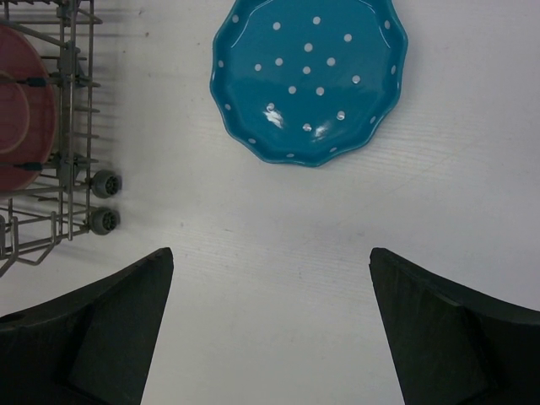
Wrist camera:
How far away along the pointing direction is the small wheel seen at (104, 218) from the gripper fingertips? Something like 7.1 inches.
How far ahead, along the approach direction, is the blue plate seen at (306, 82) from the gripper fingers? Close to 9.3 inches.
Which way is the blue plate seen at (306, 82), left or right of the gripper jaws? Right!
quick check: the small wheel seen at (104, 218) left or right of the tool tip That's left.
